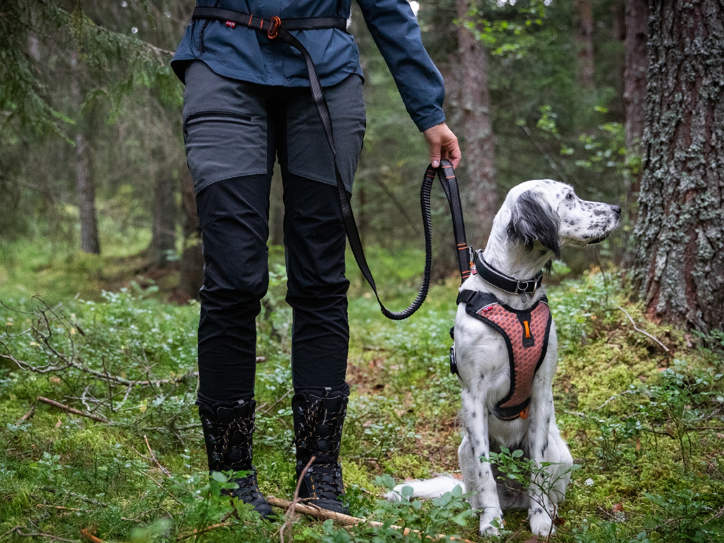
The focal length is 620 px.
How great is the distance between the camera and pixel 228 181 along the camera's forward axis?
84.3 inches

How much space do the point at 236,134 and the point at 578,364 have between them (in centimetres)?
279

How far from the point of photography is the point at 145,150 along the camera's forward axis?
25.4 feet

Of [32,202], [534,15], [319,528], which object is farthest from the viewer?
[534,15]

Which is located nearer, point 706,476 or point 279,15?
point 279,15

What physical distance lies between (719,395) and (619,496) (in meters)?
0.88

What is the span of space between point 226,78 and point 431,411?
2399 mm

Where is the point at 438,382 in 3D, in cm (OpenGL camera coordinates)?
(49, -72, -405)

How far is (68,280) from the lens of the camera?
1135cm

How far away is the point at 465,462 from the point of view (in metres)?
2.59

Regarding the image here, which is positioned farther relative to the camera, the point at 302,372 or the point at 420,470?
the point at 420,470

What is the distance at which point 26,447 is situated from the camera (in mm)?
2587

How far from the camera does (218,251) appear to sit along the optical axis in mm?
2135

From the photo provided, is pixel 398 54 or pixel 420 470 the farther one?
pixel 420 470

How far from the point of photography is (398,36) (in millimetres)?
2459

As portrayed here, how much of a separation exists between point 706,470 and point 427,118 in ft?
6.47

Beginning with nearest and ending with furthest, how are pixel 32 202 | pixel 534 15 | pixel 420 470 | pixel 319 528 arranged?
1. pixel 319 528
2. pixel 420 470
3. pixel 32 202
4. pixel 534 15

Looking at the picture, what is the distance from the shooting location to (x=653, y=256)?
4105 millimetres

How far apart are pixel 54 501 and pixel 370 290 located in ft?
29.3

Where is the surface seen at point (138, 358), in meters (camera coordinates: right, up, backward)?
(-1.44, -0.56, -3.92)

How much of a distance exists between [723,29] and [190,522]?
4053 millimetres

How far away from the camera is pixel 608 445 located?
120 inches

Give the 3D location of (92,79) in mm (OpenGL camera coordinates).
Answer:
(-2245, 1595, -5075)
